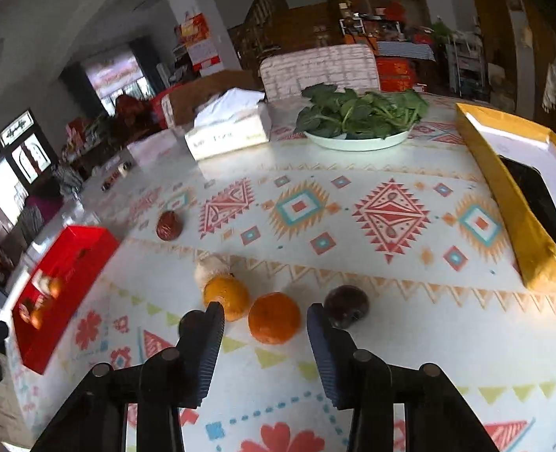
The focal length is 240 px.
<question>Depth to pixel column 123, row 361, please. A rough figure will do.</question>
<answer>15 cm</answer>
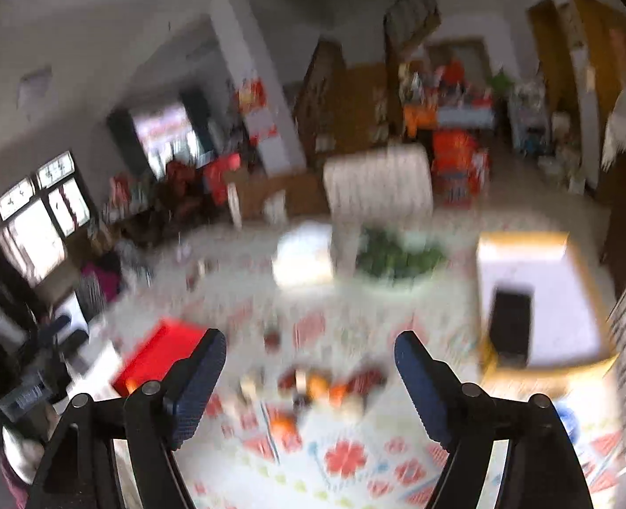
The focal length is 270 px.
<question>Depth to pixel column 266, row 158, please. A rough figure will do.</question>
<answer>281 cm</answer>
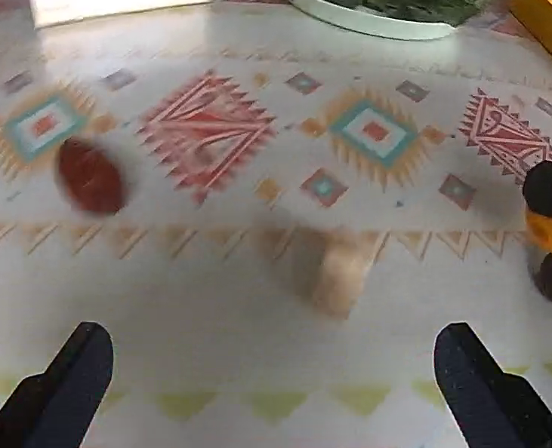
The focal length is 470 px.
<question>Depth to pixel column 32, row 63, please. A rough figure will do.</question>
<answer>27 cm</answer>
